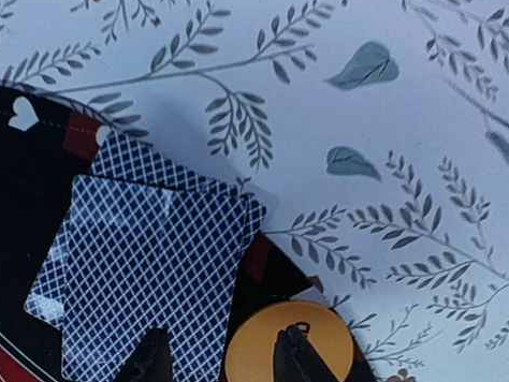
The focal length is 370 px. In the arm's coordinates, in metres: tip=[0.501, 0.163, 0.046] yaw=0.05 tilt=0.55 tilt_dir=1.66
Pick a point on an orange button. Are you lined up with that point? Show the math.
Orange button: pixel (253, 356)
Going straight down, the gripper lands at: (224, 311)
Offset right in the image: about 0.010 m
Offset up in the image: about -0.020 m
Image right, in the arm's axes = (cos(yaw), sin(yaw)) = (cos(0.05), sin(0.05)) = (0.999, 0.050)
Image up, in the arm's axes = (-sin(yaw), cos(yaw)) = (-0.050, 0.999)
Move = offset right * image right + offset up * image up = 0.010 * (0.999, 0.050) + (-0.020) * (-0.050, 0.999) = (0.011, -0.019) m
Goal = tip + move = (0.501, 0.163) + (0.011, -0.019) = (0.512, 0.144) m
Length of the move = sqrt(0.011^2 + (-0.019)^2) = 0.022 m
Lined up (within 0.02 m)? 0.022 >= 0.02, so no
